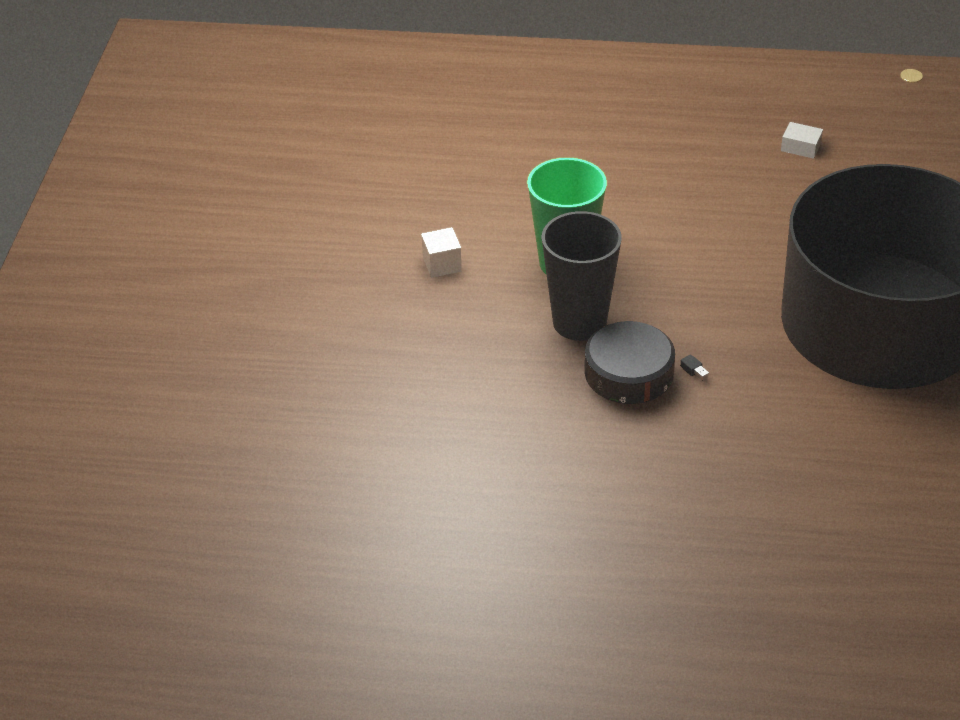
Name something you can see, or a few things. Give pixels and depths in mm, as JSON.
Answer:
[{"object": "cup", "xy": [580, 281], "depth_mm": 1656}]

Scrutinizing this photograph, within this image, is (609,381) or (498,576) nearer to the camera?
(498,576)

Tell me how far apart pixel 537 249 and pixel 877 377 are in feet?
1.196

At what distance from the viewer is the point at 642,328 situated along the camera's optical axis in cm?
168.1

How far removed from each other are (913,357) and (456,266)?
1.523 ft

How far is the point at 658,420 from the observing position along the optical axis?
5.385ft

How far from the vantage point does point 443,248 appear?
1.776 m

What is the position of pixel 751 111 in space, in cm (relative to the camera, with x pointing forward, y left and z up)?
(198.4, -30.6, 28.0)

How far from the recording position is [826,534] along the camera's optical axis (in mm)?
1538

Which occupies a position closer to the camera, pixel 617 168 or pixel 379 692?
pixel 379 692

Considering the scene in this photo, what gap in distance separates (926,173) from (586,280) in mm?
357

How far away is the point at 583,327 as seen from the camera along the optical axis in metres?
1.706

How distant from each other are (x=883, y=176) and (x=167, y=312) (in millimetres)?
723

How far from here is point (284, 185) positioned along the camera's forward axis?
6.258 ft

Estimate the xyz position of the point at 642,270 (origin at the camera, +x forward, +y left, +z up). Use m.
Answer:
(1.794, -0.166, 0.091)

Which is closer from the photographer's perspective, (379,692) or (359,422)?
(379,692)

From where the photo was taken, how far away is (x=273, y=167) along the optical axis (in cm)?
193.1

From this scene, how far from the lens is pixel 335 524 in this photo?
1559mm
